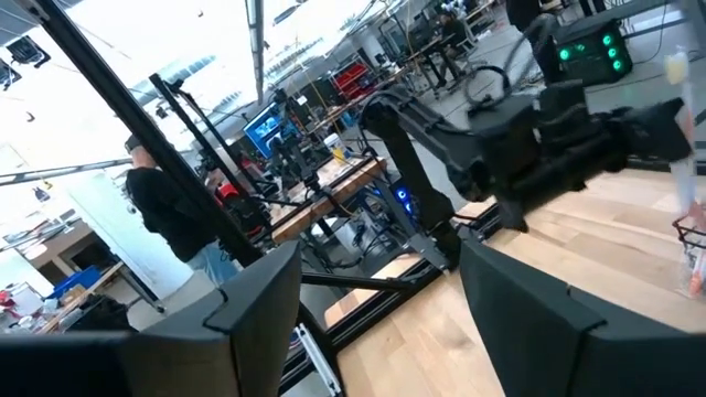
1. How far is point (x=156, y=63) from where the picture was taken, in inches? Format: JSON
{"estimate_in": 167.0}
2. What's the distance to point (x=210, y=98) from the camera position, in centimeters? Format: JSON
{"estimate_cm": 501.7}
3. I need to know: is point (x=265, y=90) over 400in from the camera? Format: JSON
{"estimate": false}
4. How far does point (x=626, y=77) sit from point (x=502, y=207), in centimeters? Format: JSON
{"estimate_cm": 353.8}
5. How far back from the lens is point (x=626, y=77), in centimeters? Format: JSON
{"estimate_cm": 301.3}
